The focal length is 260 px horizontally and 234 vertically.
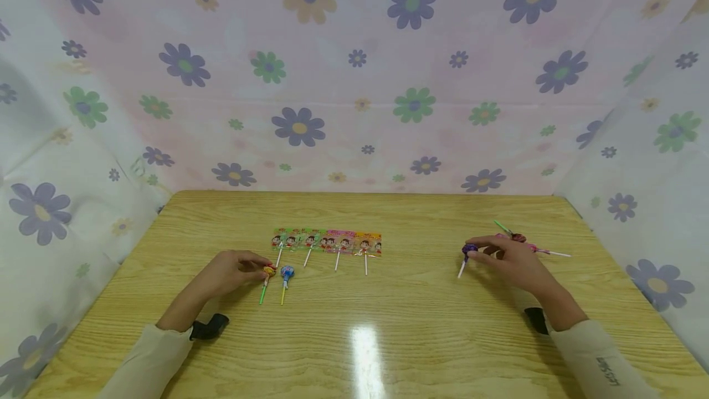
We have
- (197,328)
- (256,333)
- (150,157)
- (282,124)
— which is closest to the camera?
(197,328)

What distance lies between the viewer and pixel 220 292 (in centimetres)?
40.2

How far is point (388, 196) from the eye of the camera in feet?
2.156

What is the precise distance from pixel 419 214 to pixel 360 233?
0.510ft

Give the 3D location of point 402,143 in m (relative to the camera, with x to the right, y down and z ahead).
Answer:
(0.108, -0.123, 0.520)

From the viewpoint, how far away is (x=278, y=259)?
0.525 metres

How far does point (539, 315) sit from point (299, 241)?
0.459 metres

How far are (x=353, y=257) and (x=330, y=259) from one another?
4.7cm

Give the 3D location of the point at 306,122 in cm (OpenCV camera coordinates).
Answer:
(-7.7, -15.8, 47.9)

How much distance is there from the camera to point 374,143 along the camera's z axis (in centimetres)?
52.0

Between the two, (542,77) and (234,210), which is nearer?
(542,77)

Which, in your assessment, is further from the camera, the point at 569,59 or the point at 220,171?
the point at 220,171

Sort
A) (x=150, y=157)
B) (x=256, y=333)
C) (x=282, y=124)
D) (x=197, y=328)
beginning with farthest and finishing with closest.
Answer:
(x=150, y=157), (x=282, y=124), (x=256, y=333), (x=197, y=328)

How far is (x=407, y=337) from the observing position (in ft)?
1.397

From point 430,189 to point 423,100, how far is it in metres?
0.262

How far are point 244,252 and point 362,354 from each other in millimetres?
270

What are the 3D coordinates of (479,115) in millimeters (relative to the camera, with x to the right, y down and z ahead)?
(236, -167, 470)

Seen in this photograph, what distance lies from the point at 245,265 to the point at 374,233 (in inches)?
10.90

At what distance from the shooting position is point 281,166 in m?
0.584

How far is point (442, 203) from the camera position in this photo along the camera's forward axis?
0.642 meters

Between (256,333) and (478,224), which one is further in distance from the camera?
(478,224)

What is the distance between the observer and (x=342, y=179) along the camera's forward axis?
616 millimetres

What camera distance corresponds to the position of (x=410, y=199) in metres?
0.647
